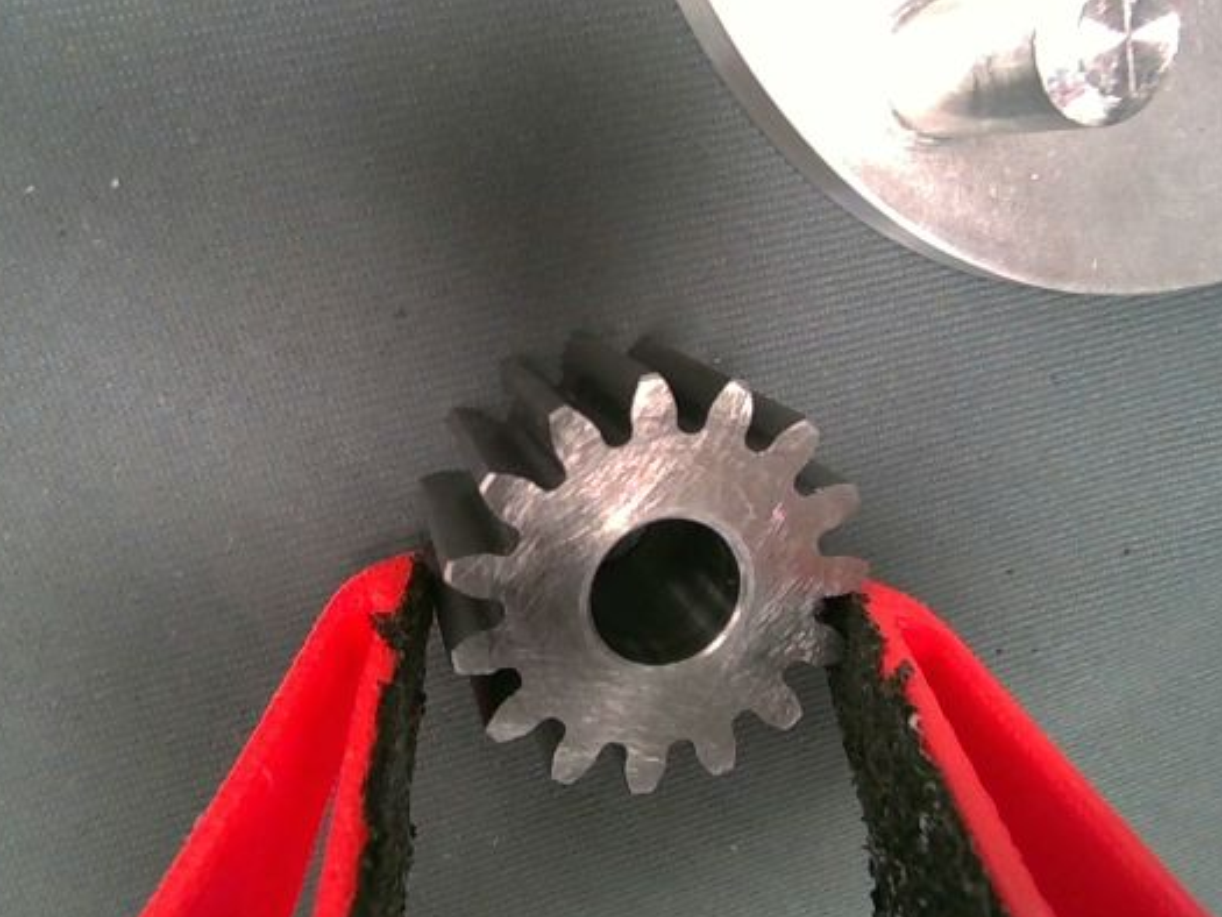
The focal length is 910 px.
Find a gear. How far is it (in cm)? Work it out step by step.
Location: (627, 620)
Edge pixels: (620, 354), (674, 741)
Span in the image = √((674 - 620)² + (741 - 354)²) = 391 px
Physical span ≈ 3.8 cm
Depth = focal length · physical span / span in the image = 910 · 3.8 / 391 = 8.8 cm
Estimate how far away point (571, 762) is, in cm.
8.6
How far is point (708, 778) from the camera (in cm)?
11.6
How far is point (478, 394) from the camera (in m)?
0.099
